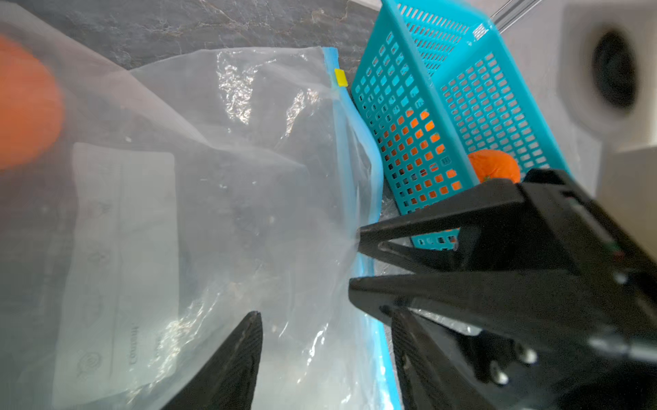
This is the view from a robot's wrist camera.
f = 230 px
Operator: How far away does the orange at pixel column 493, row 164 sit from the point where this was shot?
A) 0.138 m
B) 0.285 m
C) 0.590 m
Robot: B
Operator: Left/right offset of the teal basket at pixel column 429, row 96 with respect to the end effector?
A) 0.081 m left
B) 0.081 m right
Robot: B
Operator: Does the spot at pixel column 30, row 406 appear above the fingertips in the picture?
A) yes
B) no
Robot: B
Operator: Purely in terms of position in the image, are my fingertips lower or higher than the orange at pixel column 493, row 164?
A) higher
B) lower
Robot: B
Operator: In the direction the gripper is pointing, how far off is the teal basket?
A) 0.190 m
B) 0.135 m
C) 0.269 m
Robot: B
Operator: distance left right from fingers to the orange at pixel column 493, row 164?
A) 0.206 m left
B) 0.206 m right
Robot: B
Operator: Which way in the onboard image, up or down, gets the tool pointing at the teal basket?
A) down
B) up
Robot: B
